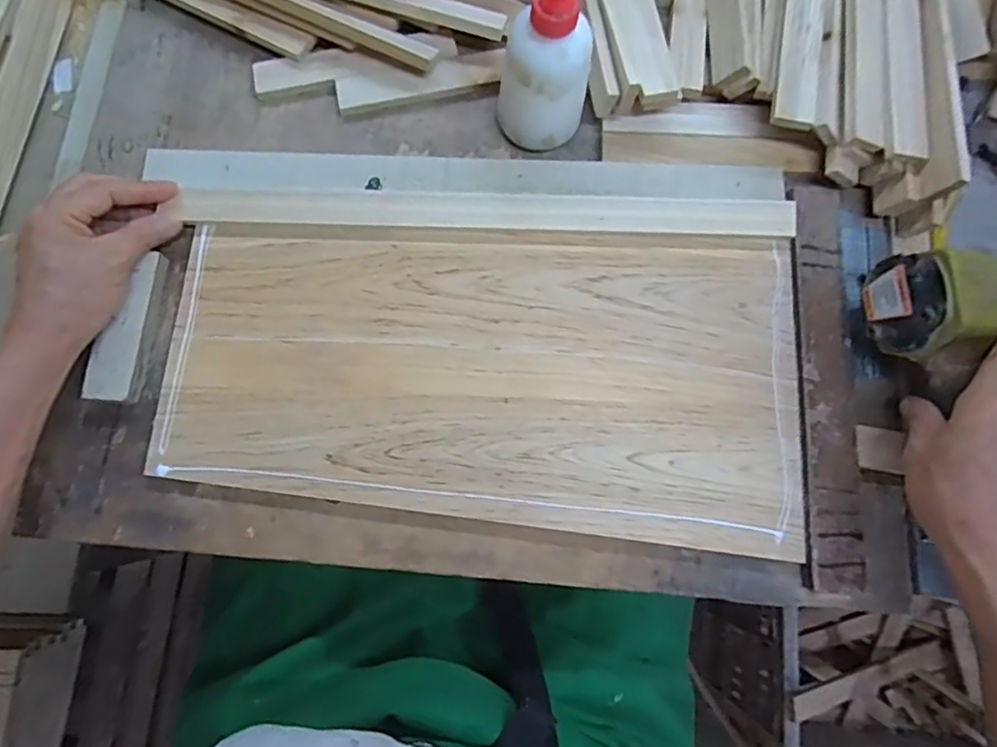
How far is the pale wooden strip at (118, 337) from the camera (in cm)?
41.7
